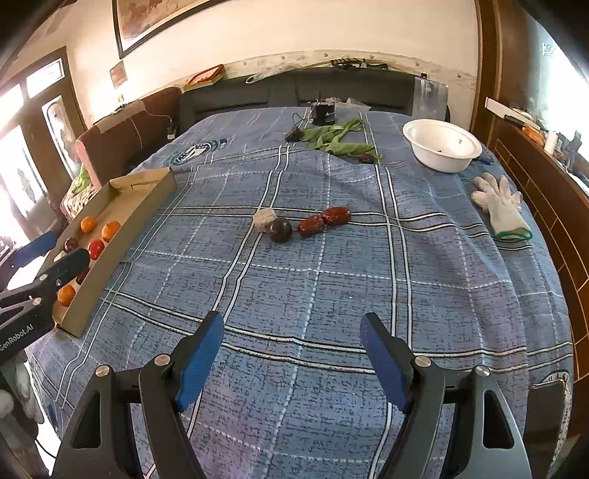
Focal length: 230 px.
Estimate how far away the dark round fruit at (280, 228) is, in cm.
23.0
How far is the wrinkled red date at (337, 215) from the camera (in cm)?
24.6
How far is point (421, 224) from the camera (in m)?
0.225
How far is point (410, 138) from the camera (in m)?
0.295
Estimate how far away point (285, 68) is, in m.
1.034
